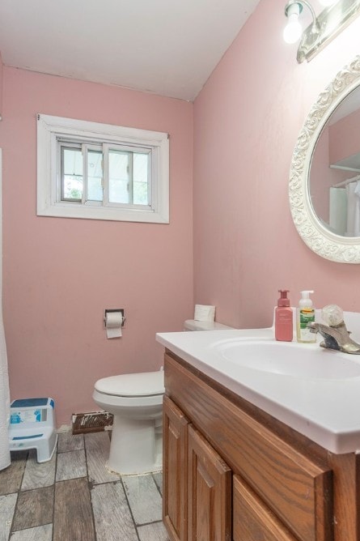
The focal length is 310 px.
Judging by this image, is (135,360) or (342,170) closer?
(342,170)

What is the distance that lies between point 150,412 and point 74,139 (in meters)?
1.85

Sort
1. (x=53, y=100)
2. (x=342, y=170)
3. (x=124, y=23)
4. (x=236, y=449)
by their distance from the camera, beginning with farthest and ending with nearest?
(x=53, y=100) > (x=124, y=23) > (x=342, y=170) > (x=236, y=449)

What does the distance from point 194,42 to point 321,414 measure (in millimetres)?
2083

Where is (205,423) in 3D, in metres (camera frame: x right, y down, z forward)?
(0.07, 0.40, 0.80)

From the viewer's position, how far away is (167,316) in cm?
234

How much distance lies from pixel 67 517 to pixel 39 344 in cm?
105

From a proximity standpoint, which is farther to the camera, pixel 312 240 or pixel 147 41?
pixel 147 41

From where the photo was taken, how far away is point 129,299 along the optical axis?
2246 mm

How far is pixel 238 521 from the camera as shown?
24.5 inches

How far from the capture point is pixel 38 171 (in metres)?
2.07

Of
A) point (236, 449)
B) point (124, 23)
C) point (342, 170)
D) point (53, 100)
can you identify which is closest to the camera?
point (236, 449)

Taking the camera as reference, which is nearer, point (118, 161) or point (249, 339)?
point (249, 339)

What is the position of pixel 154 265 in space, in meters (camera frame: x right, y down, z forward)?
(-0.19, -0.04, 2.31)

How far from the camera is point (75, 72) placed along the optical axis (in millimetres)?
2111

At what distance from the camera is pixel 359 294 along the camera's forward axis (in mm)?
989

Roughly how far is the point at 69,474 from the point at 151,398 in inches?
23.7

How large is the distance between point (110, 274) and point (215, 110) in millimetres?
1288

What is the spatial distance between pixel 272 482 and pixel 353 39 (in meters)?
1.28

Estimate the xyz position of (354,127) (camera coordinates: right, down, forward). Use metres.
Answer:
(0.57, -0.46, 1.03)

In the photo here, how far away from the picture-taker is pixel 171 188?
238 cm

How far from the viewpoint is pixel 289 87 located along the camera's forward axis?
1336 mm

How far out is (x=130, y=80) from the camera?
220 cm
